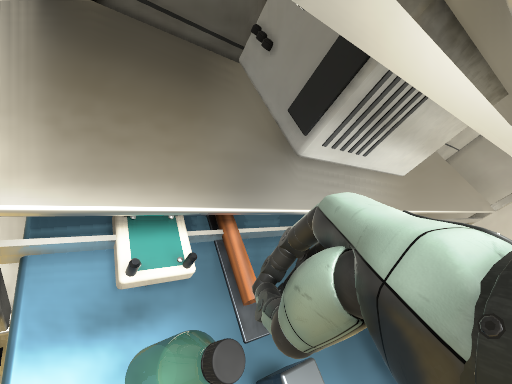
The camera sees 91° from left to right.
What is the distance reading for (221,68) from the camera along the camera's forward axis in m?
0.88

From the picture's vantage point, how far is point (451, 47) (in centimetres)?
55.6

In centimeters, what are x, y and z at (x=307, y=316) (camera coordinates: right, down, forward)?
(1.8, 4.4, 9.0)

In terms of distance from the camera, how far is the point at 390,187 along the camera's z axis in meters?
0.98

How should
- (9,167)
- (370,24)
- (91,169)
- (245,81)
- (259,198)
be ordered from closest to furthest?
(370,24)
(9,167)
(91,169)
(259,198)
(245,81)

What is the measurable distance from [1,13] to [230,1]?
609 mm

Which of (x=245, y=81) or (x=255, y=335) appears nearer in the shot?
(x=255, y=335)

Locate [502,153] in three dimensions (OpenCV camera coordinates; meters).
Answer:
(2.270, -0.355, 2.325)

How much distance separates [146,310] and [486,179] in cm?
311.9

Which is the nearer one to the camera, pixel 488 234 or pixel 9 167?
pixel 488 234

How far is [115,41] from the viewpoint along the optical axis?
636 mm

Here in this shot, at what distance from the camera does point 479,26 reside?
44.8 centimetres

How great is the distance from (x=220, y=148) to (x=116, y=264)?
0.31 m

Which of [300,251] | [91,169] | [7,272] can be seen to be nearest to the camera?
[300,251]

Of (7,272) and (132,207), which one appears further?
(7,272)

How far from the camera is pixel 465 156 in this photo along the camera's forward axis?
253.9cm

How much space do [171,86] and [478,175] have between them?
2.99 metres

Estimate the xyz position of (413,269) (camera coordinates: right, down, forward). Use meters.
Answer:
(0.038, 0.018, 0.060)

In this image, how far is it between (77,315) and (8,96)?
339mm

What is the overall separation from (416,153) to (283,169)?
593 millimetres

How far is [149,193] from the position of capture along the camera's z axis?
0.40 meters

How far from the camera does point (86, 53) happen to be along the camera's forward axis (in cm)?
54.3

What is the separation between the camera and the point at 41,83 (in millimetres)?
427
